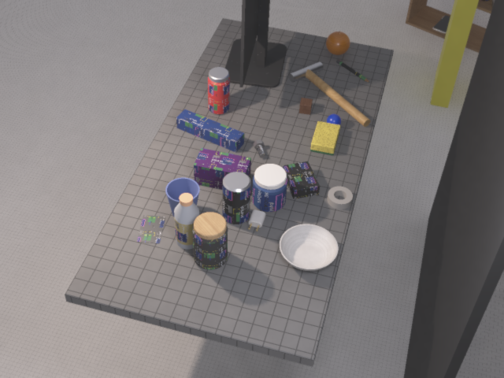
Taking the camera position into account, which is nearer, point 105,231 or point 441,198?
point 105,231

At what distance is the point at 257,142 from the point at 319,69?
391mm

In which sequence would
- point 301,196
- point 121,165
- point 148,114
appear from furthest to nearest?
1. point 148,114
2. point 121,165
3. point 301,196

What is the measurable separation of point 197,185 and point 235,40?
71.5 centimetres

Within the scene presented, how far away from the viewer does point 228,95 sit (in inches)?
80.05

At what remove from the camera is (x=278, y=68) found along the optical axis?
220.9cm

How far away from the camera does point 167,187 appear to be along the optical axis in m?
1.749

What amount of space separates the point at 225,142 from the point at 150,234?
353 mm

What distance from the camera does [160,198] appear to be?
6.015 feet

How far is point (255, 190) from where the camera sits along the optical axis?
5.831 feet

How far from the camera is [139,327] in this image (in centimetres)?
240.4

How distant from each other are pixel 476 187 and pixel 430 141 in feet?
5.052

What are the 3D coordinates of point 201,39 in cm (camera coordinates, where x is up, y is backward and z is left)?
(72.1, -355.4, 24.2)

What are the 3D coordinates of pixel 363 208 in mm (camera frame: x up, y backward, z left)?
(-74, -2810, -426)

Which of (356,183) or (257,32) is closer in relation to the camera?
(356,183)

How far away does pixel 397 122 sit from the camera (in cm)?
317.0

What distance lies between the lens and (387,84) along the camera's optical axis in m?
3.354
